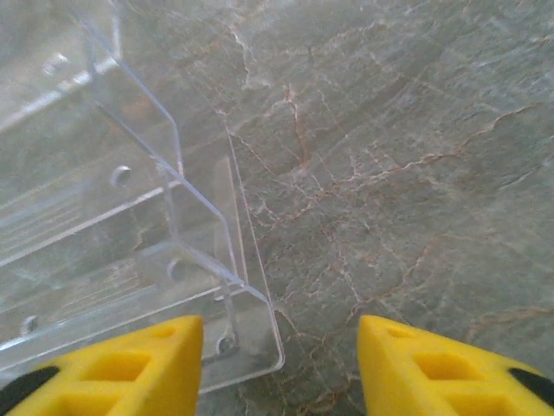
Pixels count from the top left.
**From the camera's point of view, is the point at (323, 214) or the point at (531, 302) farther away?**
The point at (323, 214).

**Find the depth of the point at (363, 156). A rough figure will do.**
Approximately 126 mm.

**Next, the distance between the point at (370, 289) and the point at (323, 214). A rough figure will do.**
Approximately 31 mm.

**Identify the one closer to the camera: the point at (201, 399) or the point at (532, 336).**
The point at (532, 336).

